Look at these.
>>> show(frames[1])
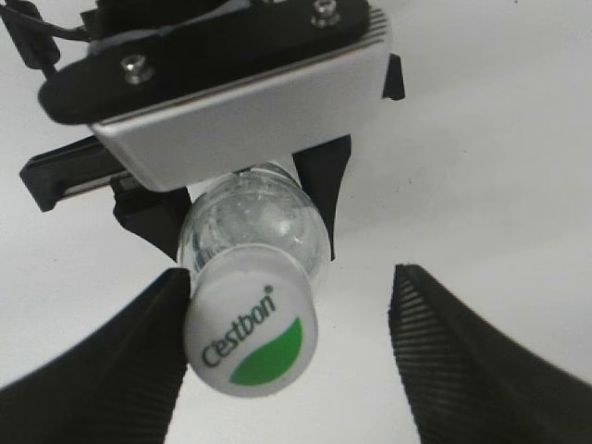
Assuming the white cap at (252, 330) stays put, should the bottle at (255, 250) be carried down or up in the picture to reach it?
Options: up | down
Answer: down
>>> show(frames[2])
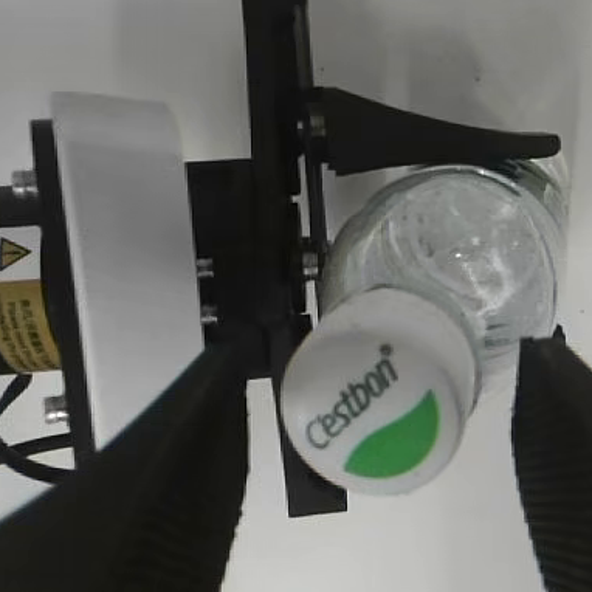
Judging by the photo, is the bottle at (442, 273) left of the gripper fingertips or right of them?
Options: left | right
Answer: right
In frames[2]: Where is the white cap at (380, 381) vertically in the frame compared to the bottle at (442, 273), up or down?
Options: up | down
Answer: down
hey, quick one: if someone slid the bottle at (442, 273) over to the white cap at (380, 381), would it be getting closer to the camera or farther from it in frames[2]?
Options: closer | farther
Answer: closer
